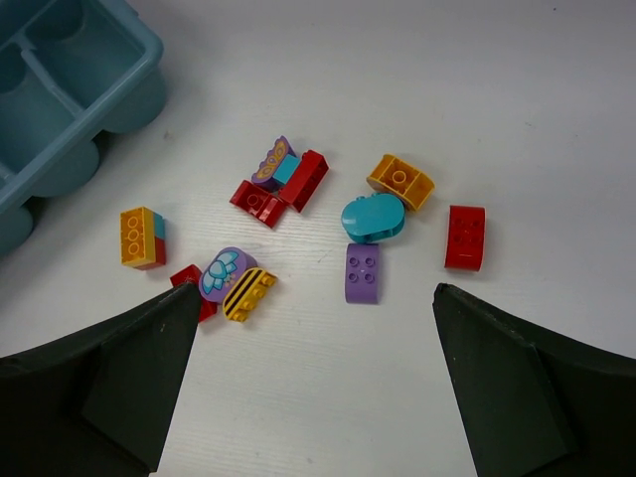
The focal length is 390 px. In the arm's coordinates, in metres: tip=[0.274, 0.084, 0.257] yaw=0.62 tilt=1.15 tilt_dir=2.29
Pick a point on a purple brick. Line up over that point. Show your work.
Purple brick: pixel (363, 257)
Spot straight below the gripper: (375, 328)
Error right in the image ≈ -0.008 m
Error up in the image ≈ 0.068 m
Image right, in the arm's axes = (cos(yaw), sin(yaw)) = (cos(0.62), sin(0.62)) = (0.814, 0.581)
Image up, in the arm's axes = (-sin(yaw), cos(yaw)) = (-0.581, 0.814)
Move = error right × image right + error up × image up = -0.008 × (0.814, 0.581) + 0.068 × (-0.581, 0.814) = (-0.046, 0.051) m
Target = tip + move = (0.274, 0.084) + (-0.046, 0.051) = (0.228, 0.135) m
Length of the move = √((-0.046)² + 0.051²) = 0.069 m
Already lined up (within 0.02 m)? 0.069 ≥ 0.02, so no
